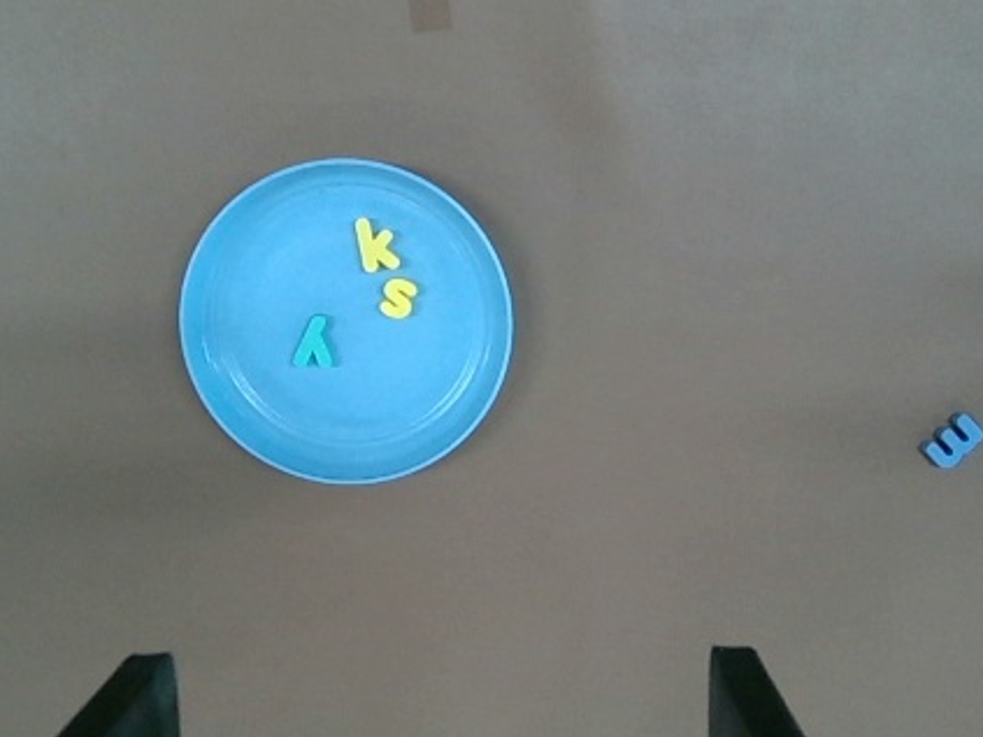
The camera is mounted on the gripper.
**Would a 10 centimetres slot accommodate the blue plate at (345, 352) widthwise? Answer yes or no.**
No

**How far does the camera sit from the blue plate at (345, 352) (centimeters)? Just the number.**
56.0

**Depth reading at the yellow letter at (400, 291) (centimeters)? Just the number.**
55.3

